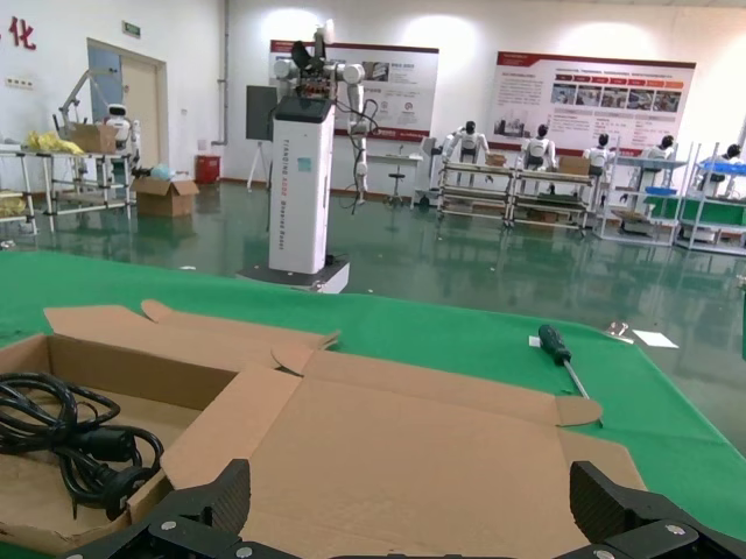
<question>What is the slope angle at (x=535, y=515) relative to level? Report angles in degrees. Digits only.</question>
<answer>2</answer>
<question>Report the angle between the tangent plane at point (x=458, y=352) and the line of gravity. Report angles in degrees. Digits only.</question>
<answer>90</answer>
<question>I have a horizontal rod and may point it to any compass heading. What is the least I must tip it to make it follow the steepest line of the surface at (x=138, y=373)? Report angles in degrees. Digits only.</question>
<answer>84</answer>
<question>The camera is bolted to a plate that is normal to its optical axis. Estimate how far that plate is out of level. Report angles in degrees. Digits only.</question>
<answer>72</answer>
